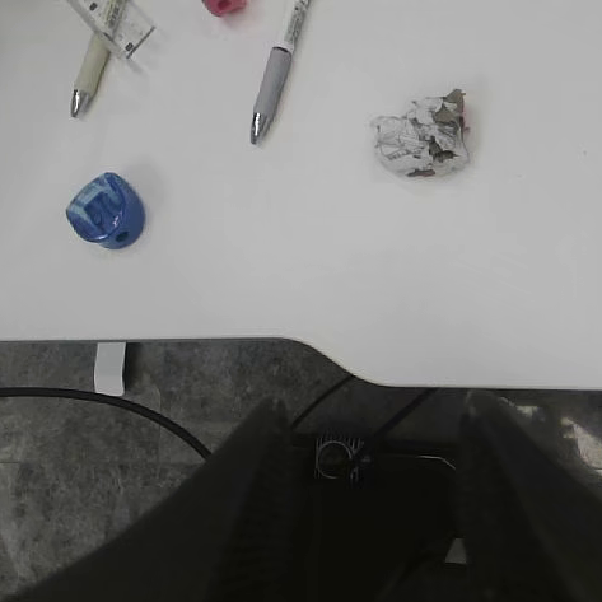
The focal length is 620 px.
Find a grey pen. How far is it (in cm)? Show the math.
Location: (98, 54)
Edge pixels: (75, 116), (103, 38)
Size in pixels = sqrt((103 - 75)^2 + (116 - 38)^2) = 83 px
Actual size: about 5.2 cm
Depth = focal length * actual size / size in pixels = 620 * 5.2 / 83 = 38.8 cm
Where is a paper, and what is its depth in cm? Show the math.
Location: (420, 143)
Edge pixels: (377, 143), (464, 130)
Size in pixels = sqrt((464 - 377)^2 + (143 - 130)^2) = 88 px
Actual size: about 4.3 cm
Depth = focal length * actual size / size in pixels = 620 * 4.3 / 88 = 30.3 cm
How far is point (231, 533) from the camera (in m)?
0.075
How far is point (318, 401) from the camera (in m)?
1.074
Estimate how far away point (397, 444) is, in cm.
102.2
